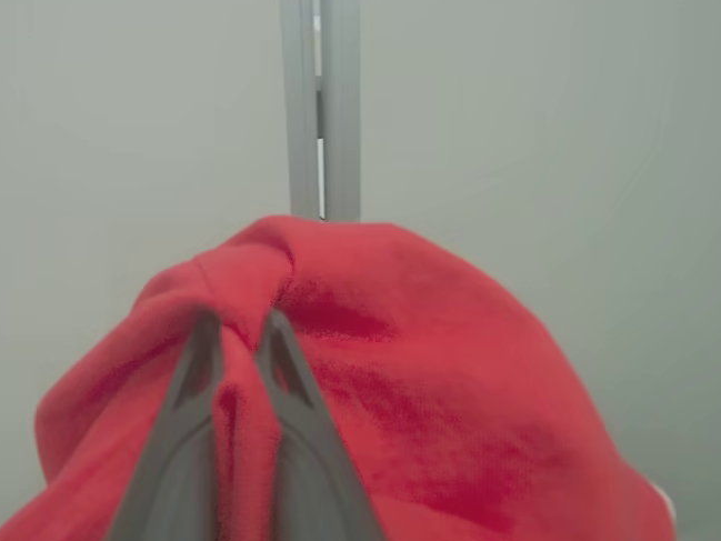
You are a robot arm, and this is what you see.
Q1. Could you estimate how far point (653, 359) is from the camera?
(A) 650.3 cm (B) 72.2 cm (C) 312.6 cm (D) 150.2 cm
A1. B

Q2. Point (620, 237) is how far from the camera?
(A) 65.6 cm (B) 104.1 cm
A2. A

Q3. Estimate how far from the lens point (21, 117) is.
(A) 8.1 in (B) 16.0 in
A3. B

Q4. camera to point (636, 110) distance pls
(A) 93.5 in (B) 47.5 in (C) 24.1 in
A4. C

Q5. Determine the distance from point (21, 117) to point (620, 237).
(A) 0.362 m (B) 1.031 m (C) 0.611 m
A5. C

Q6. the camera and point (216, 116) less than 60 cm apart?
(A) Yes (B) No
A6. A

